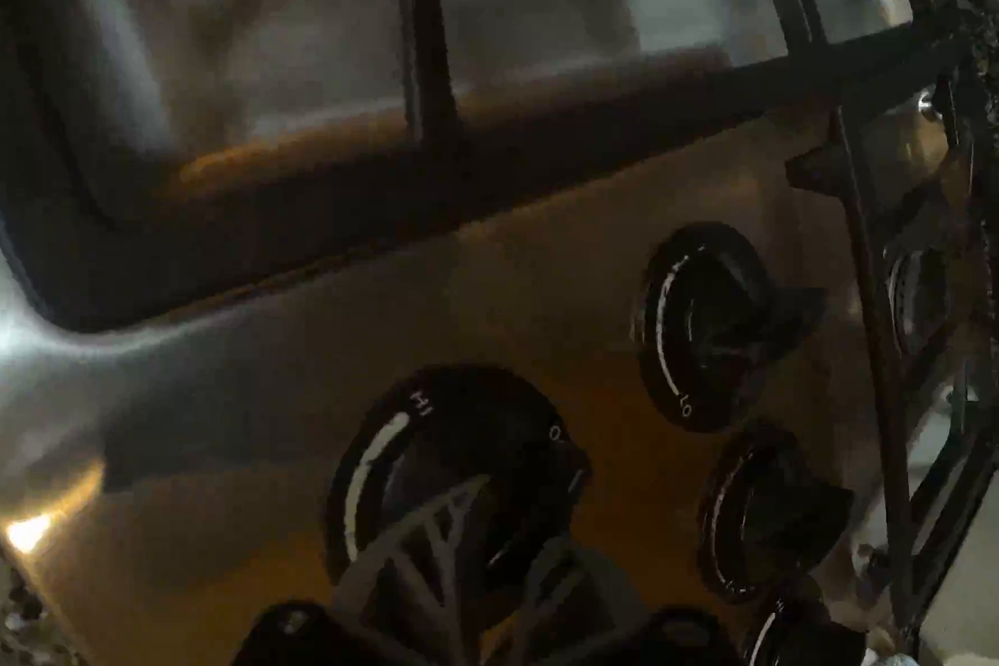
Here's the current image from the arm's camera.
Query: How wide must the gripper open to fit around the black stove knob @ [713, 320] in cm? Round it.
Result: About 4 centimeters across.
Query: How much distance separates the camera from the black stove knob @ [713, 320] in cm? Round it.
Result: I'd estimate 16 centimeters.
